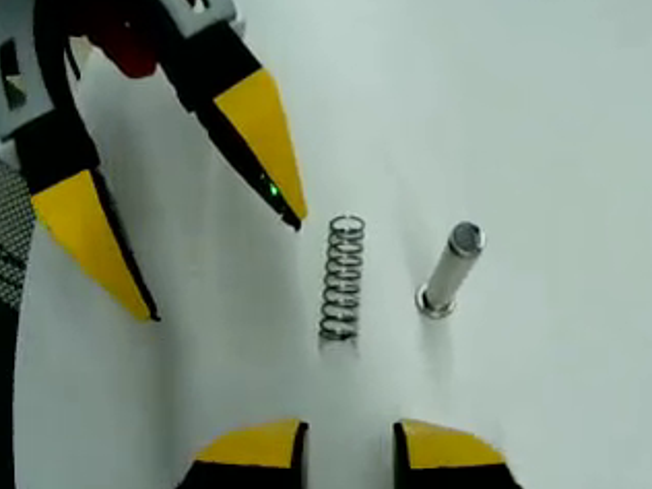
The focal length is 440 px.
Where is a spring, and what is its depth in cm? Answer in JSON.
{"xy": [341, 277], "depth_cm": 18.0}
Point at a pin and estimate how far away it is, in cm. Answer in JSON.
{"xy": [448, 269], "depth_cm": 13.8}
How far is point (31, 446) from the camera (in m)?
0.140
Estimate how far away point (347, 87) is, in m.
0.239
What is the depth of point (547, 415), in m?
0.154
